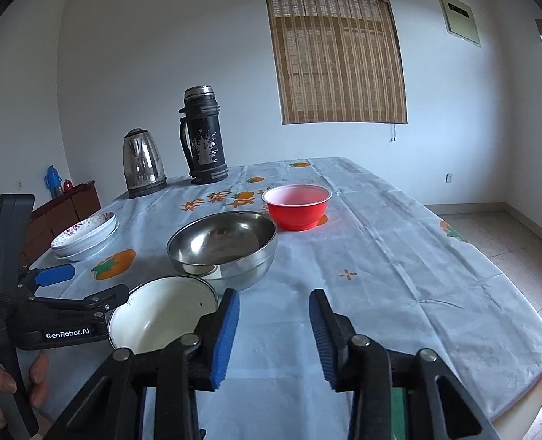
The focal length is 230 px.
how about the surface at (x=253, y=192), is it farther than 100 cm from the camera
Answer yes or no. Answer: no
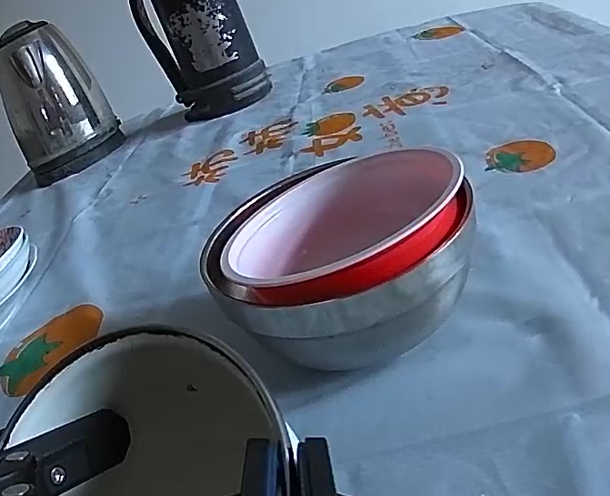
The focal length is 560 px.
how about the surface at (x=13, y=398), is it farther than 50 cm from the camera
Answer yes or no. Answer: no
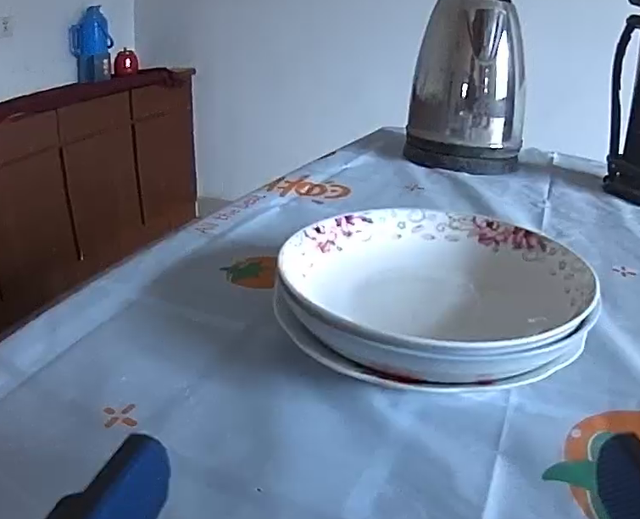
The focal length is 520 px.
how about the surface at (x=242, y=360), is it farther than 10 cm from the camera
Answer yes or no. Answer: yes
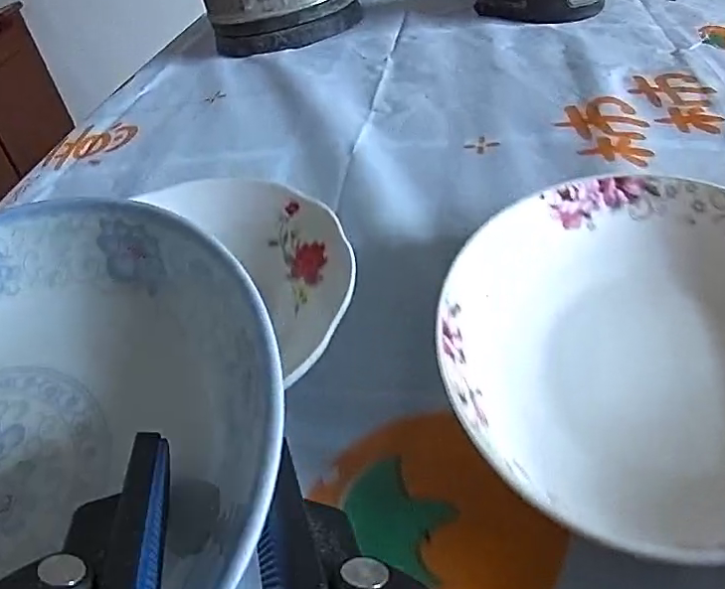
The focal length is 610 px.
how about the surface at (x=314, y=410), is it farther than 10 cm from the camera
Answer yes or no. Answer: yes
